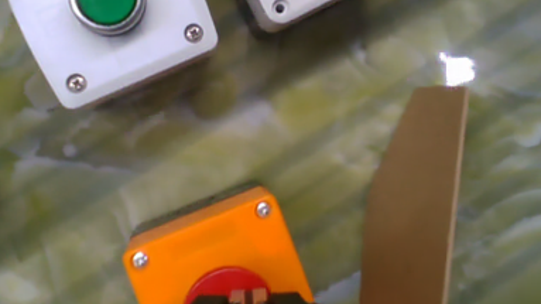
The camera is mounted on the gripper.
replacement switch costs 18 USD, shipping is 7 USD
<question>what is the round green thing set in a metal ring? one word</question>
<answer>Button</answer>
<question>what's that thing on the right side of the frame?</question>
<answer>It's a flat brown piece that looks like wood or cardboard.</answer>
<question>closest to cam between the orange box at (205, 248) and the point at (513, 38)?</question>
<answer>the orange box at (205, 248)</answer>
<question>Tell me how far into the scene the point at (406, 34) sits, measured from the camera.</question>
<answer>35.2 centimeters</answer>
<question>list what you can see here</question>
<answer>There's a light grey box with a green button, part of another light grey box, an orange box with a red button, and a flat brown piece on a green patterned surface.</answer>
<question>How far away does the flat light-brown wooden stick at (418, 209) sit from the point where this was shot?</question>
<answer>29.7 centimeters</answer>
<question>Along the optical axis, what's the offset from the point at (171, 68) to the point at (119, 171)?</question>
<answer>6.5 centimeters</answer>
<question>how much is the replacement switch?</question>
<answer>The replacement switch costs 18 USD.</answer>
